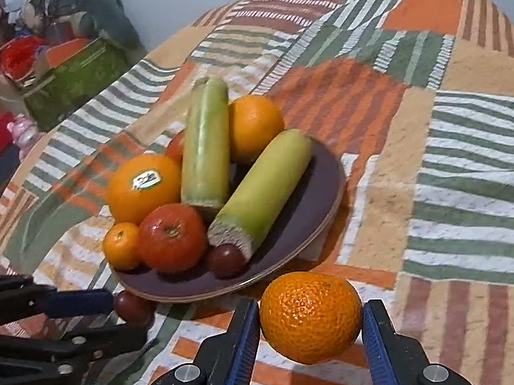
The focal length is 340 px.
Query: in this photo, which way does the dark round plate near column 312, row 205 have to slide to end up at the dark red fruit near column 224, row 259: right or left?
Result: left
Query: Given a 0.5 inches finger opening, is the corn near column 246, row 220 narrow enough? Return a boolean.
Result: False
